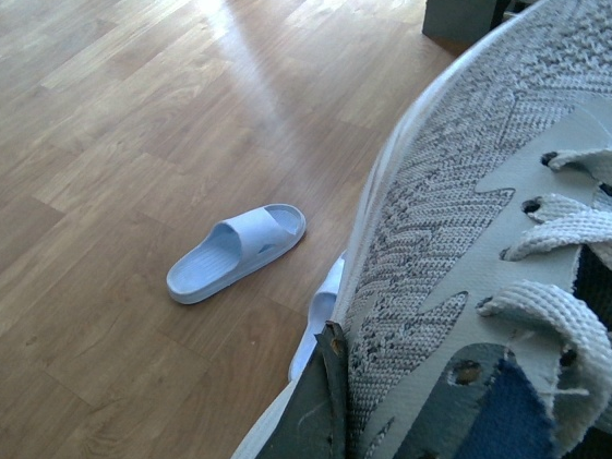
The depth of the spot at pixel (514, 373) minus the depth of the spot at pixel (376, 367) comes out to -2.0 centimeters.
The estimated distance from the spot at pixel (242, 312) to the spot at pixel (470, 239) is 55.1 centimeters.
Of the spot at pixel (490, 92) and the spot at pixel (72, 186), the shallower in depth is the spot at pixel (490, 92).
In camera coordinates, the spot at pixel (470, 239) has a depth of 8.7 centimeters.
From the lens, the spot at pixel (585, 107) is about 10.0 centimeters away.
